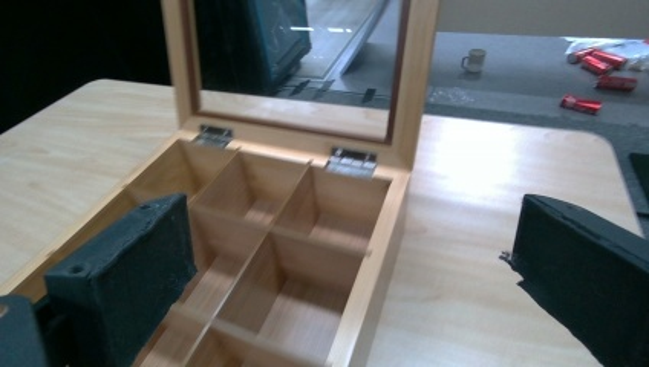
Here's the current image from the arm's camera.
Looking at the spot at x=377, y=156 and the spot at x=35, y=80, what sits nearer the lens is the spot at x=377, y=156.
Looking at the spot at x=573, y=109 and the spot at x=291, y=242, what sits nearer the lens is the spot at x=291, y=242.
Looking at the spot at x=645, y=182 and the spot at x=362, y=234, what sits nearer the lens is the spot at x=362, y=234.
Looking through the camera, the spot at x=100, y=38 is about 1.250 meters away.
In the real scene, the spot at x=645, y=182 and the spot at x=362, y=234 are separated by 1.367 meters, point to point.
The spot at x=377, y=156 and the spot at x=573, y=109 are 1.656 meters apart.
